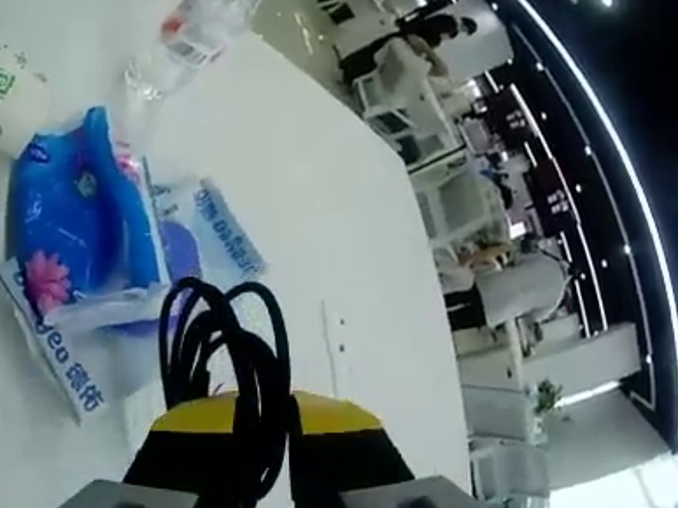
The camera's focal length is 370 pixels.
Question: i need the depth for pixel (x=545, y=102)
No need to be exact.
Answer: Around 500 cm.

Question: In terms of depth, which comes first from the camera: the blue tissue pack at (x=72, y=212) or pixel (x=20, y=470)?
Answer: It's pixel (x=20, y=470).

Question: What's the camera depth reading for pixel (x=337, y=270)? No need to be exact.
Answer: I'd estimate 50 cm.

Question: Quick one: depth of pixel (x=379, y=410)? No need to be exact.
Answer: The depth is 49 cm.

